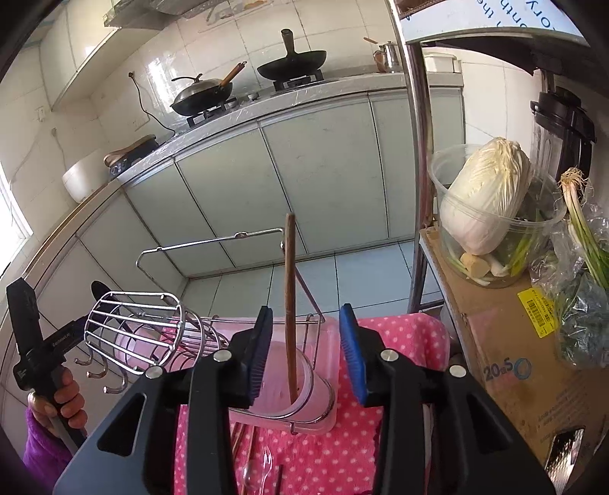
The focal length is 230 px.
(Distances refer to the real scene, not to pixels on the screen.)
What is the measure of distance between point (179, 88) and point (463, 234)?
158.1 centimetres

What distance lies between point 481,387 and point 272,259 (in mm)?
1155

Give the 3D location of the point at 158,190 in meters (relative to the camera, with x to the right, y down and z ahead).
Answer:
(-0.676, -0.280, 0.902)

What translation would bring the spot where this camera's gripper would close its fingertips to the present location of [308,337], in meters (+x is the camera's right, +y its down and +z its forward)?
(0.003, 0.083, 0.179)

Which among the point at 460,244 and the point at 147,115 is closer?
the point at 460,244

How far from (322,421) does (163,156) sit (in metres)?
1.019

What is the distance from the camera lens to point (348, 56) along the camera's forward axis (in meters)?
0.926

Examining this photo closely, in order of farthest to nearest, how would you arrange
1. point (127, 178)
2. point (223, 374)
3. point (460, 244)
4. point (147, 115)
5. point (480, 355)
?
point (147, 115) > point (127, 178) > point (460, 244) > point (480, 355) > point (223, 374)

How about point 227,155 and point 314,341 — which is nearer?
point 314,341

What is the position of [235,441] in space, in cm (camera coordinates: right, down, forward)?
(-10.2, 27.5, 24.4)

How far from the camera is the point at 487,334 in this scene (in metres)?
0.237

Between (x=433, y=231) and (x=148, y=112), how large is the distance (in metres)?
1.713

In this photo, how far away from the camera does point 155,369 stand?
0.063m

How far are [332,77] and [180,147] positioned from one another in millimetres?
878

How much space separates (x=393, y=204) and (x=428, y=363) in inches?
30.60

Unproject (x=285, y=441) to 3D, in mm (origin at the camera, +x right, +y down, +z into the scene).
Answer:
(-27, 257, 240)

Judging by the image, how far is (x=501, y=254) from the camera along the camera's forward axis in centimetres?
26.3

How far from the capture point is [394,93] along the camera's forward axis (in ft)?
2.057

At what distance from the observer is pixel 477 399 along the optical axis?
50mm

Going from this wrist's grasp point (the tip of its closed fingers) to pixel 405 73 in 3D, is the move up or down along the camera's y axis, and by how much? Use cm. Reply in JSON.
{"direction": "up", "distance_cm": 31.2}

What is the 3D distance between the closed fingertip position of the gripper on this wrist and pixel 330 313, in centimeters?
86.5

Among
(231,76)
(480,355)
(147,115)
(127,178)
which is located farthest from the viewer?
(147,115)

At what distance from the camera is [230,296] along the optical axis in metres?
1.160

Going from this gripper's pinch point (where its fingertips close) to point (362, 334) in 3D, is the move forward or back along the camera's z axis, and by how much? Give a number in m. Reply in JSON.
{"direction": "back", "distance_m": 0.033}

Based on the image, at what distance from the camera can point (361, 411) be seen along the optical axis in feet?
0.815

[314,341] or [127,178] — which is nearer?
[314,341]

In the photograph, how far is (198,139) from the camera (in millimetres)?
750
